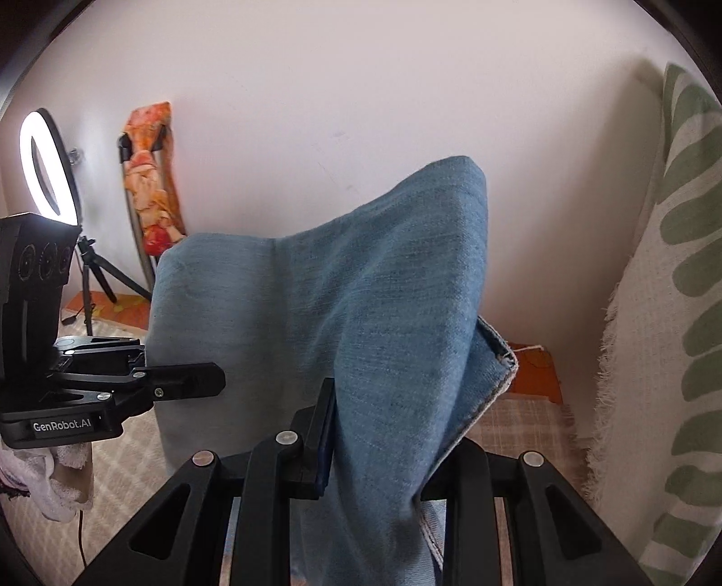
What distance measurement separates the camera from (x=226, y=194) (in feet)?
0.879

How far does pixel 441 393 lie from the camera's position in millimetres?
70

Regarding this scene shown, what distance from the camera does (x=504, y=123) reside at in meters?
0.174

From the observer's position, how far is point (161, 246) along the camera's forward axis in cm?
24.3

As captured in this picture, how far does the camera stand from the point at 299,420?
0.294 ft

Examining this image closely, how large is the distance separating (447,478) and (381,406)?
0.030 m

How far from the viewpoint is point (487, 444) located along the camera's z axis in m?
0.230

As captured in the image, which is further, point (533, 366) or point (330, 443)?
point (533, 366)

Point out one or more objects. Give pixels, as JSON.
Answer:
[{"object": "green-striped pillow", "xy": [677, 316]}]

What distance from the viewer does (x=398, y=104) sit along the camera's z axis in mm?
185

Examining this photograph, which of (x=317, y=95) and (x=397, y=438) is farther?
(x=317, y=95)

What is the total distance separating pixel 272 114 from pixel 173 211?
0.162 m

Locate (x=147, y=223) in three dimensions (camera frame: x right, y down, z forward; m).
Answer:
(-0.235, -0.094, 0.228)

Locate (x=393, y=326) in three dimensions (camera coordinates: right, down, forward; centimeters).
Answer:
(1.0, 0.5, 8.7)

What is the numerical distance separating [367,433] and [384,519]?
0.096 ft

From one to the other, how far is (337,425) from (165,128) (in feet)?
1.136

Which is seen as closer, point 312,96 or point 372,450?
point 372,450

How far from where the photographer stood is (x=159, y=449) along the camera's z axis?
0.223 metres
